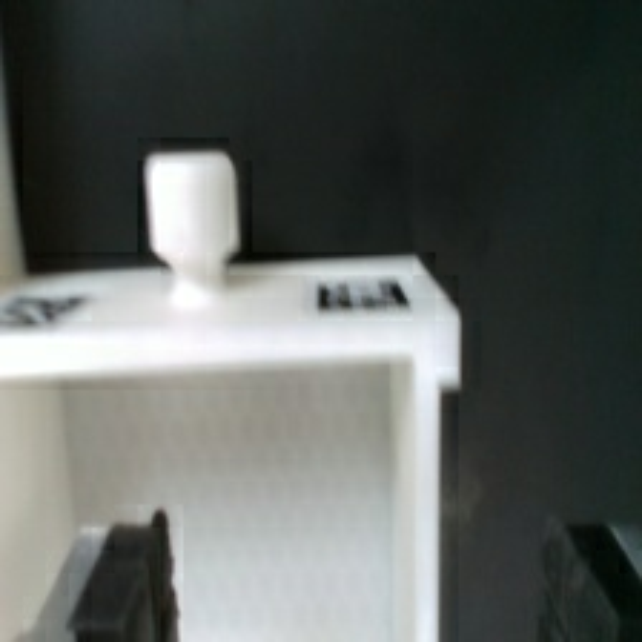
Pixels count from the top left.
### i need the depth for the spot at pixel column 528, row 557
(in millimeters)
147mm.

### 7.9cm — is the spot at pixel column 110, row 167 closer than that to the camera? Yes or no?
No.

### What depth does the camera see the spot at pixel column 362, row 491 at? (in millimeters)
143mm.

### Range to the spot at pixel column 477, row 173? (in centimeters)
12.8cm.

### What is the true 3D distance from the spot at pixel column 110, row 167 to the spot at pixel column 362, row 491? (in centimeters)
9.2cm.

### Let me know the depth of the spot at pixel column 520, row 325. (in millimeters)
135mm.

